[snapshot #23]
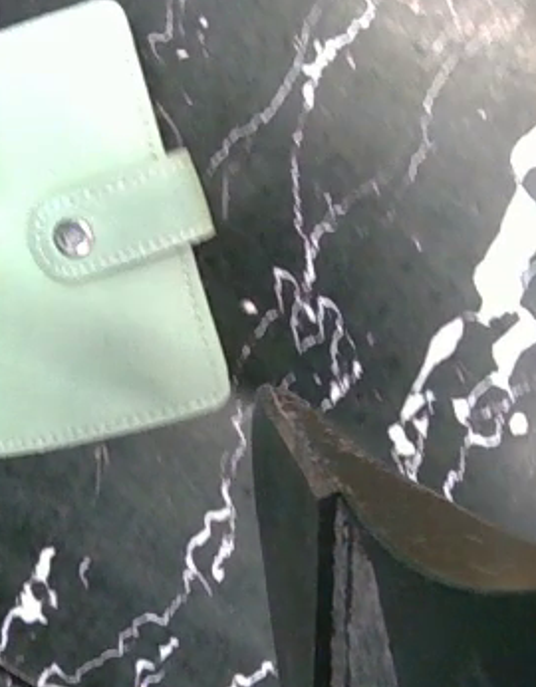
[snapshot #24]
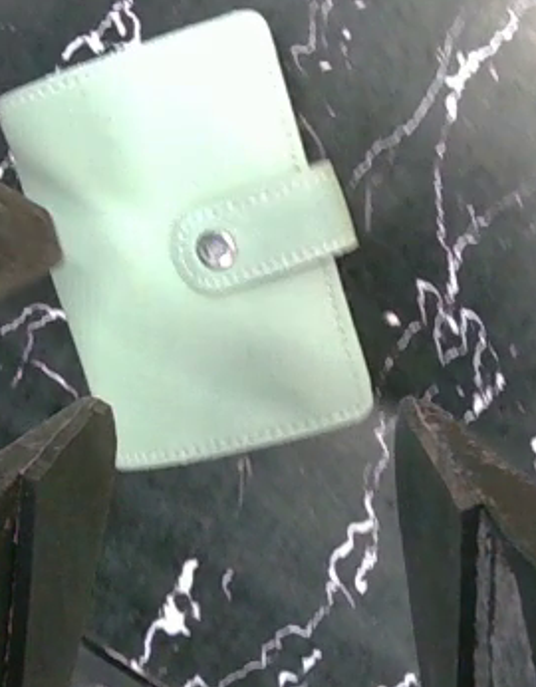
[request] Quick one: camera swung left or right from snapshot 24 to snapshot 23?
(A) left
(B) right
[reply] B
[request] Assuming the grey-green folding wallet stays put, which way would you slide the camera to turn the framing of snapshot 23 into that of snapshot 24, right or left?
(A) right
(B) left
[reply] B
